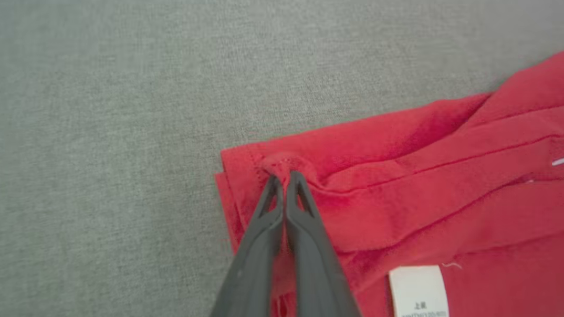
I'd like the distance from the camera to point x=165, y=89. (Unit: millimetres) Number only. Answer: 141
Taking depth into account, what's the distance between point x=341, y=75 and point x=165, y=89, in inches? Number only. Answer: 4.0
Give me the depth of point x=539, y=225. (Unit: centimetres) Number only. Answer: 12.4
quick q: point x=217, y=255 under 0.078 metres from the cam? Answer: No.
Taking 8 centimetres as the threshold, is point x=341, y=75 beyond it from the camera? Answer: Yes.
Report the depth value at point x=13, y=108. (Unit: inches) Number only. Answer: 5.2
